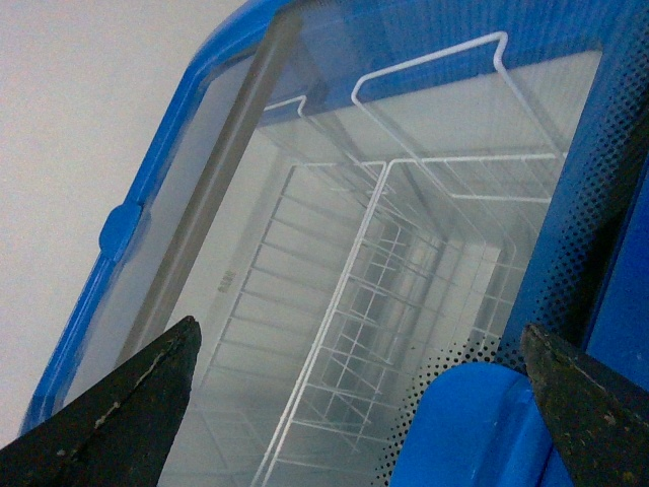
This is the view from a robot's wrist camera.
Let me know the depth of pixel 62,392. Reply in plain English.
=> Somewhere near 0.502 meters.
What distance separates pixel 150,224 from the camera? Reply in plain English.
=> About 0.458 meters from the camera.
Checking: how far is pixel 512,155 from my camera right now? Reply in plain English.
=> 0.308 meters, roughly.
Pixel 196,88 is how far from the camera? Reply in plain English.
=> I'd say 0.545 meters.
